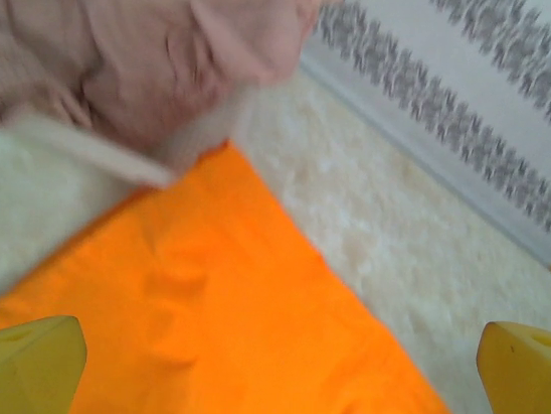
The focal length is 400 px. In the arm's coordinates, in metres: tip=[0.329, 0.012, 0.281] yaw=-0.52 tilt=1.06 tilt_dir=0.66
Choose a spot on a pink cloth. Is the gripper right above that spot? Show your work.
Pink cloth: at (127, 42)
Going straight down, the gripper lands at: (81, 380)
Gap right in the image ≈ -0.034 m, ignoring height (the point only appears right of the landing spot because of the viewpoint)
Gap up in the image ≈ 0.241 m
Image right, in the arm's axes = (cos(yaw), sin(yaw)) = (cos(-0.52), sin(-0.52)) = (0.868, -0.497)
Image up, in the arm's axes = (-sin(yaw), cos(yaw)) = (0.497, 0.868)
Move = gap right · image right + gap up · image up = -0.034 · (0.868, -0.497) + 0.241 · (0.497, 0.868) = (0.090, 0.226) m
New position = tip + move = (0.329, 0.012) + (0.090, 0.226) = (0.419, 0.238) m
Length of the move = √(0.090² + 0.226²) = 0.243 m
Lined up (within 0.02 m)? 0.243 ≥ 0.02, so no
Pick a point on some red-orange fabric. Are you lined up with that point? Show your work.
Red-orange fabric: at (220, 324)
Going straight down, the gripper lands at: (81, 380)
Gap right in the image ≈ 0.095 m
Gap up in the image ≈ 0.045 m
Image right, in the arm's axes = (cos(yaw), sin(yaw)) = (cos(-0.52), sin(-0.52)) = (0.868, -0.497)
Image up, in the arm's axes = (-sin(yaw), cos(yaw)) = (0.497, 0.868)
Move = gap right · image right + gap up · image up = 0.095 · (0.868, -0.497) + 0.045 · (0.497, 0.868) = (0.105, -0.008) m
New position = tip + move = (0.329, 0.012) + (0.105, -0.008) = (0.434, 0.004) m
Length of the move = √(0.105² + (-0.008)²) = 0.105 m
Lined up (within 0.02 m)? 0.105 ≥ 0.02, so no
